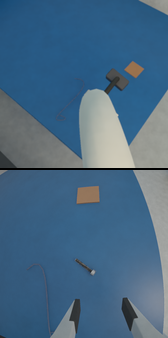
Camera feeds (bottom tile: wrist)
(1) How far into the scene is the bolt near column 86, row 267, counting from the camera (m)? Just the number.
Solution: 0.251
(2) Give me the depth of the tile near column 88, row 195. (Unit: m) Just the number.
Solution: 0.300
(3) How far into the scene is the spot at column 101, row 222, counting from the camera (m)? Just the number.
Solution: 0.279
(4) Find the distance between the spot at column 96, row 320 and the camera. (Unit: m) Just the number.
Solution: 0.231
(5) How far back is the spot at column 63, row 180 relative to the spot at column 16, row 315, as seen by the camera (m)? Just the number.
Solution: 0.072
